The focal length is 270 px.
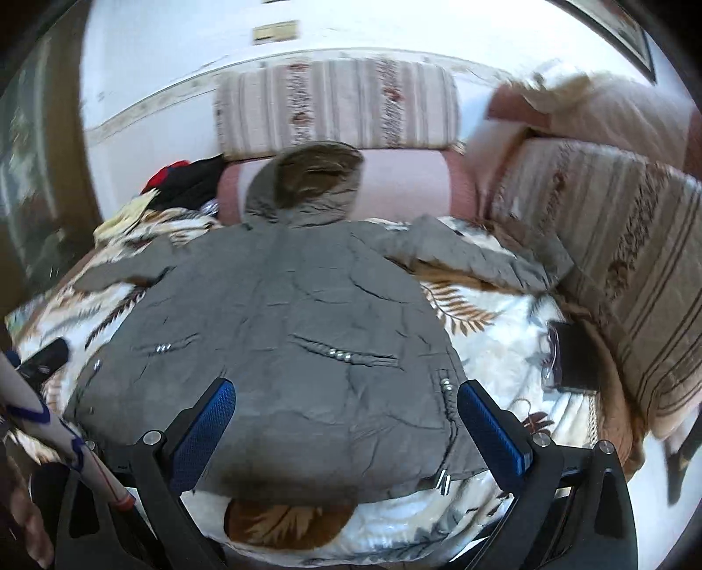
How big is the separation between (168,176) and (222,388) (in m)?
0.85

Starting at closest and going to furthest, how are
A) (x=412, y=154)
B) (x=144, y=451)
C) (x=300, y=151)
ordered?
1. (x=144, y=451)
2. (x=300, y=151)
3. (x=412, y=154)

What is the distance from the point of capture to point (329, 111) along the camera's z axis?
0.53m

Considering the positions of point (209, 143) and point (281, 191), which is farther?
point (209, 143)

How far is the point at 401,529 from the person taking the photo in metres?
0.14

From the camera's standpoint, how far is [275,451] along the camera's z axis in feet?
0.55

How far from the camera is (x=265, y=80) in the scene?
18.16 inches

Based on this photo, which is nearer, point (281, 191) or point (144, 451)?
point (144, 451)

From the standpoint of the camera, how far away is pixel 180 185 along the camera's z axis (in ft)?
2.03

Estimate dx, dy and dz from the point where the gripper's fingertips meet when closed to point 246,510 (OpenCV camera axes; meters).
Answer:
(-0.072, 0.111, 0.009)

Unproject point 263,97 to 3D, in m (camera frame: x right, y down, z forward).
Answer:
(-0.201, -0.492, 0.488)

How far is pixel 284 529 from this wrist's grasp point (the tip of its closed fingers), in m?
0.13

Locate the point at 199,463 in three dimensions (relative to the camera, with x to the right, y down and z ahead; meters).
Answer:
(-0.047, 0.052, 0.066)

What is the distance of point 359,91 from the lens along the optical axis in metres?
0.50

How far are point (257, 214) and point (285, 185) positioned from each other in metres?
0.07

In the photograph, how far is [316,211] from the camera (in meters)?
0.48

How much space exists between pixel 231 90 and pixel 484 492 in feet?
2.76

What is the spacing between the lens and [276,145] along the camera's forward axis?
0.57 meters

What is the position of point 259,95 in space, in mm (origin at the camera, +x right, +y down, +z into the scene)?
(-211, -497, 482)

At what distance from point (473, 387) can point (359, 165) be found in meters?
0.47

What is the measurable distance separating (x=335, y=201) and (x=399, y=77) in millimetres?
399

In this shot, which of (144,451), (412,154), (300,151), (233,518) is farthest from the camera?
(412,154)

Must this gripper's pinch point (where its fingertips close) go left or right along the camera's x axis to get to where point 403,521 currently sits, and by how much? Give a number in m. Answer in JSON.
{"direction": "right", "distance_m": 0.039}

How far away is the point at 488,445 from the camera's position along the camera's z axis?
0.07 metres

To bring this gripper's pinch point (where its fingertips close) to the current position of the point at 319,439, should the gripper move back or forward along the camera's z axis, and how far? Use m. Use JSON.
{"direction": "forward", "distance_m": 0.046}

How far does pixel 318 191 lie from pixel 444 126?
40.7 cm
